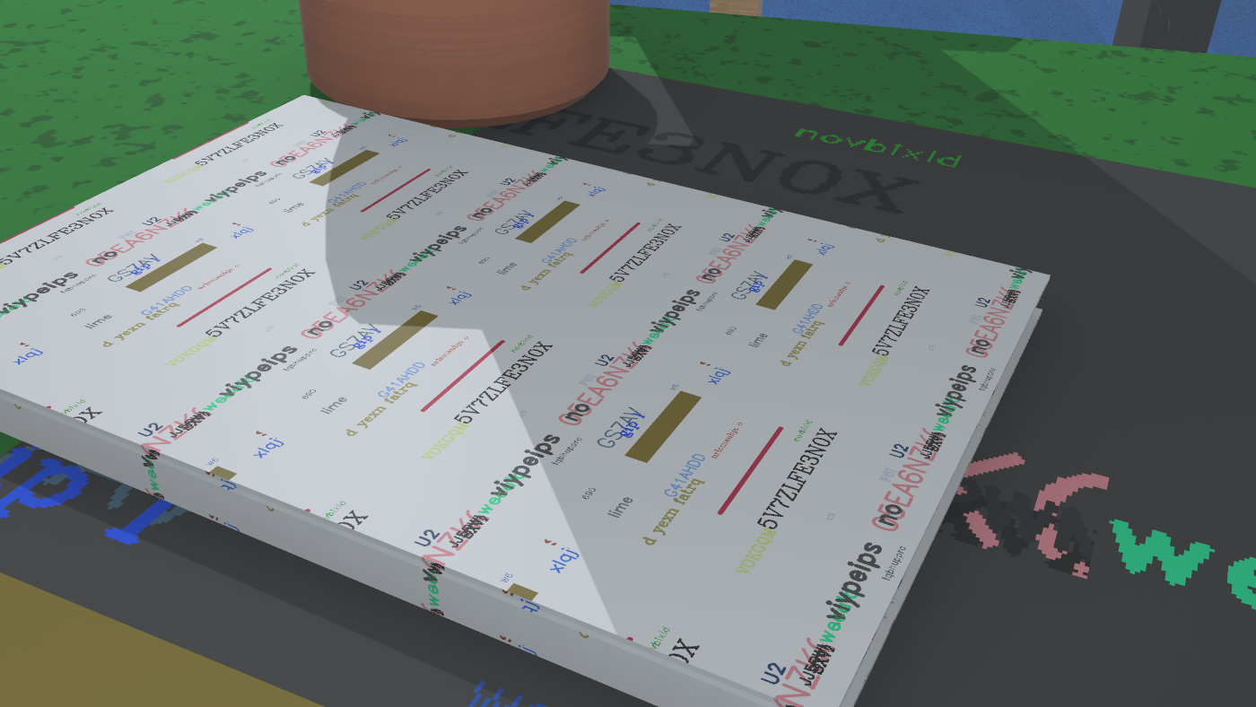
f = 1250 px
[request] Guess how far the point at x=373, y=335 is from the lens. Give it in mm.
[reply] 227 mm.
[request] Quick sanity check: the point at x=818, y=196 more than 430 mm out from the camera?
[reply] No.
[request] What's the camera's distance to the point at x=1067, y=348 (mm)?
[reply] 246 mm.
